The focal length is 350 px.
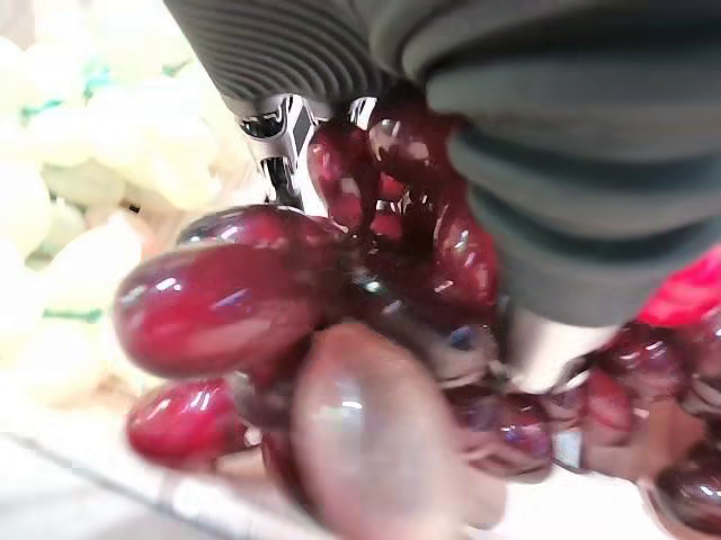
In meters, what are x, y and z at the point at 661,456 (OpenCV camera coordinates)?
(0.085, 0.047, 0.101)

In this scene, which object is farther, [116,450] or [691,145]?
[116,450]

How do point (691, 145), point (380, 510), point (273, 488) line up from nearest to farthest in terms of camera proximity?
point (691, 145) < point (380, 510) < point (273, 488)

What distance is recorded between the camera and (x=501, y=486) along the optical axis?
0.106 m

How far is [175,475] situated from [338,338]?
0.060 meters

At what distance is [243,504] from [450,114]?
0.109m

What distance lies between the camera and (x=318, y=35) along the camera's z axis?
2.58 inches

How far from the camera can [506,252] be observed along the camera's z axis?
0.066 metres

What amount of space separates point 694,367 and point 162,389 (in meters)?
0.130

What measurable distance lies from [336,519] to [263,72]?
0.314ft

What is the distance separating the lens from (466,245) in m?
0.074

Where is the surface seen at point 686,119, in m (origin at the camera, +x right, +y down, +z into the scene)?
(0.037, -0.020, 0.040)

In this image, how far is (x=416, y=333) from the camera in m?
0.076

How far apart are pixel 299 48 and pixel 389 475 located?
0.086 meters

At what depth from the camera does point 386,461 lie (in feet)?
0.223

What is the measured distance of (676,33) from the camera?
0.037 meters

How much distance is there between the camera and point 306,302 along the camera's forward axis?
65 millimetres

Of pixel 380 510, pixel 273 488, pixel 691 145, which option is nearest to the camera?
pixel 691 145

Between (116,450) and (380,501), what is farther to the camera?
(116,450)

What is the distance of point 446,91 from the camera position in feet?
0.182

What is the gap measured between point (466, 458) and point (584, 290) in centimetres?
5.2

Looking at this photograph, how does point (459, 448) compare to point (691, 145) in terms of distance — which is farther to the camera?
point (459, 448)

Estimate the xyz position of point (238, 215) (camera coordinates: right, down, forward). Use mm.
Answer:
(-31, -19, 85)
